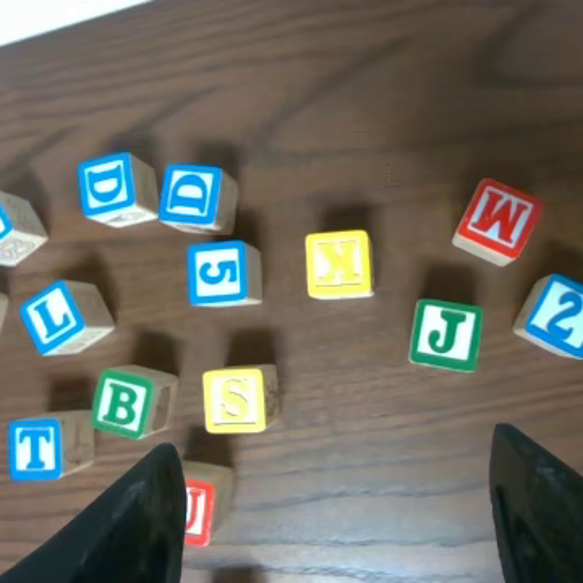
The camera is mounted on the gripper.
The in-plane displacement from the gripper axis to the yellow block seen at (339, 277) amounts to 0.3 in right and 1.1 in down.
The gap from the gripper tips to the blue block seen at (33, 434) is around 9.2 in.
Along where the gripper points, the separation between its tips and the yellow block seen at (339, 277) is 6.2 in.
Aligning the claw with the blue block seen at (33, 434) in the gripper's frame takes 5.9 in left and 4.3 in down.
